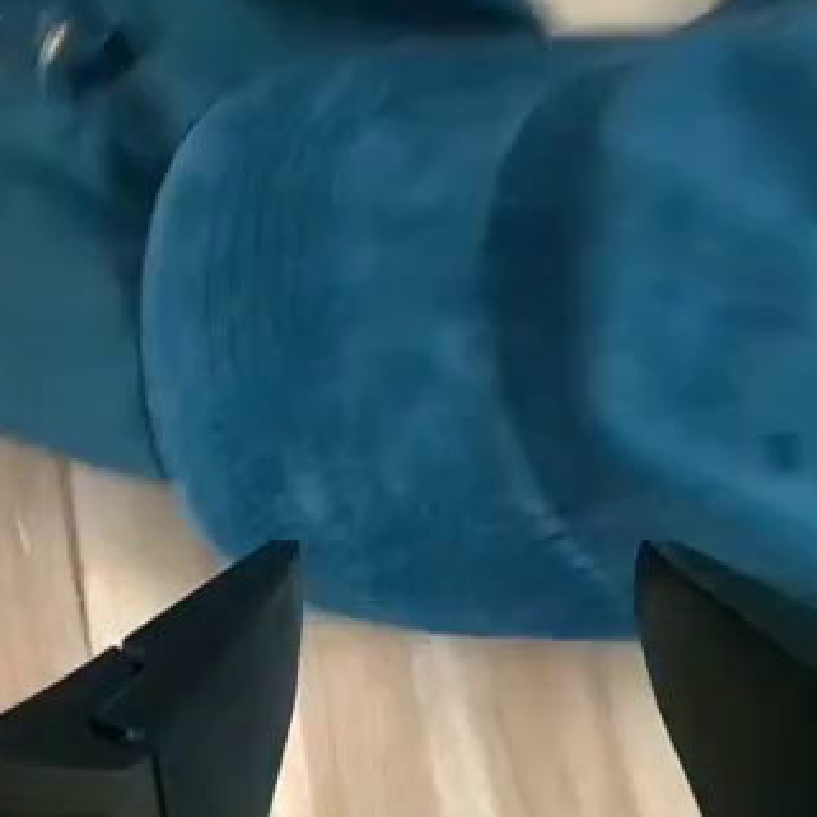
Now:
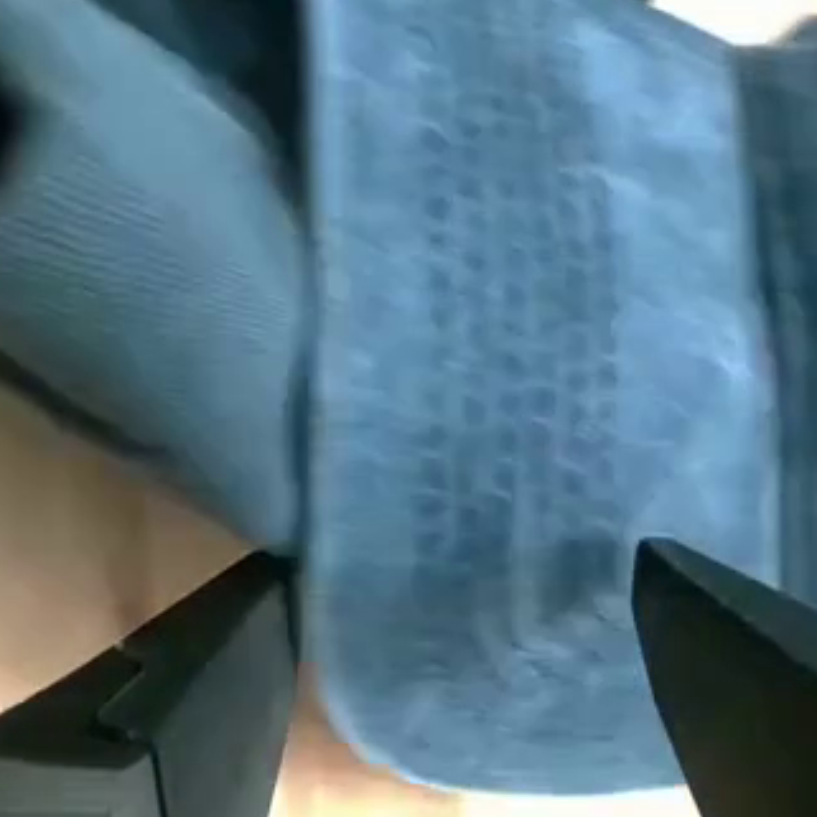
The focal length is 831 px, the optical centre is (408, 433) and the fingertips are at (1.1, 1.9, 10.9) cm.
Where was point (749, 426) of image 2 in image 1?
[474, 393]
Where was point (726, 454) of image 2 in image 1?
[453, 412]
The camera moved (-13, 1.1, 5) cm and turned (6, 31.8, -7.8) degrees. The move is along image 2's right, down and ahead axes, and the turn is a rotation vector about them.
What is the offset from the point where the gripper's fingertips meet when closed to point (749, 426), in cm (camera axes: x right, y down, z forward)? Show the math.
Match in image 1: (474, 393)
Lens distortion: small
Without the rotation = (474, 393) rotated by (-6, -31.8, 7.8) degrees = (-20, 458)
Disparity in x = -20 - 749 = -769 px
Pixels from centre = -20 - 408 = -428 px
Depth = (focal length · move right - pixels from centre · move ahead) / disparity = (831 · (-13) - (-428) · 5) / (-769) = (-10803 - (-2140)) / (-769) = -8663 / (-769) = 11.3 cm
Right of the camera = (x - centre x) · depth / focal length = (749 - 408) · 11.3 / 831 = 4.6 cm
Down from the camera = (y - centre y) · depth / focal length = (426 - 433) · 11.3 / 831 = -0.1 cm
From the fingertips = (right, down, depth) - fingertips = (4.6, -0.1, 11.3) - (1.1, 1.9, 10.9) = (3.5, -2.0, 0.4) cm
Is that point where the fingertips would close? maybe
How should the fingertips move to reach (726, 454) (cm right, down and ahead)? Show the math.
Match in image 1: (453, 412)
Lens distortion: small
Without the rotation = (453, 412) rotated by (-6, -31.8, 7.8) degrees = (-50, 476)
Disparity in x = -50 - 726 = -776 px
Pixels from centre = -50 - 408 = -458 px
Depth = (focal length · move right - pixels from centre · move ahead) / disparity = (831 · (-13) - (-458) · 5) / (-776) = (-10803 - (-2290)) / (-776) = -8513 / (-776) = 11.0 cm
Right of the camera = (x - centre x) · depth / focal length = (726 - 408) · 11.0 / 831 = 4.2 cm
Down from the camera = (y - centre y) · depth / focal length = (454 - 433) · 11.0 / 831 = 0.3 cm
From the fingertips = (right, down, depth) - fingertips = (4.2, 0.3, 11.0) - (1.1, 1.9, 10.9) = (3.1, -1.6, 0.1) cm
Is that point where the fingertips would close? maybe
